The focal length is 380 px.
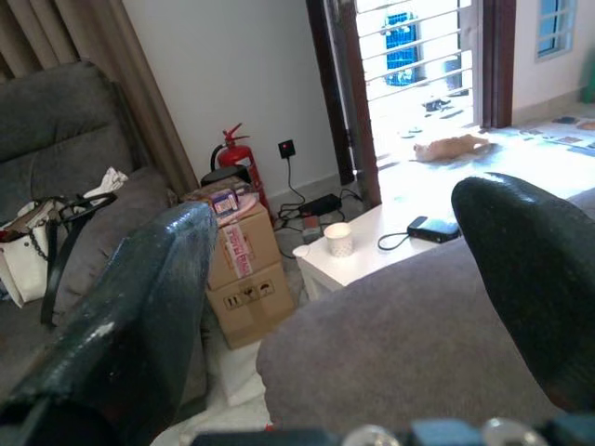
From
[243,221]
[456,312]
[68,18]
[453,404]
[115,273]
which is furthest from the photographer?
[68,18]

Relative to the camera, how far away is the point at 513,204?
78mm

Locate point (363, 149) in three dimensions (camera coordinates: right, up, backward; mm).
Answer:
(182, 197, -1010)

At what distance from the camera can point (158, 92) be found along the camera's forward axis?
1.425 m

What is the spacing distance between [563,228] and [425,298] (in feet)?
1.187

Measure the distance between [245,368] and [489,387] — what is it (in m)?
0.888

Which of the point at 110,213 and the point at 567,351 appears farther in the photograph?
the point at 110,213

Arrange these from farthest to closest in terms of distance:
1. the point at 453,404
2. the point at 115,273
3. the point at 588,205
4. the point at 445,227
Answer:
the point at 445,227 → the point at 588,205 → the point at 453,404 → the point at 115,273

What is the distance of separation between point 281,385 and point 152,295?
0.354m

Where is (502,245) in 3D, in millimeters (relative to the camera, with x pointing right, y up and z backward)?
(45, -5, -82)

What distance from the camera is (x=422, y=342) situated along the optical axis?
0.366 metres

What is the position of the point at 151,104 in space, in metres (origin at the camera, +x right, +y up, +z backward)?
(-0.569, 0.458, -1.445)

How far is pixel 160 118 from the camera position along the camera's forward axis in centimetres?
146.1

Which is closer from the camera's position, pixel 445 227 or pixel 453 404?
pixel 453 404

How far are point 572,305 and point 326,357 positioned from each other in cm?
33.5

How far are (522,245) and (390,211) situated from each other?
3.166 ft

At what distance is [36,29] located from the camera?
1.267m

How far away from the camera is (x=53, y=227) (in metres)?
0.874

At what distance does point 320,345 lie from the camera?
0.388m

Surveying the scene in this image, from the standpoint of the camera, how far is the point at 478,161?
1882 millimetres

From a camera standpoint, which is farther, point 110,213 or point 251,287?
point 251,287

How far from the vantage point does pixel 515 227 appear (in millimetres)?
77

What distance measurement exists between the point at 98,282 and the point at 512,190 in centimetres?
8.4
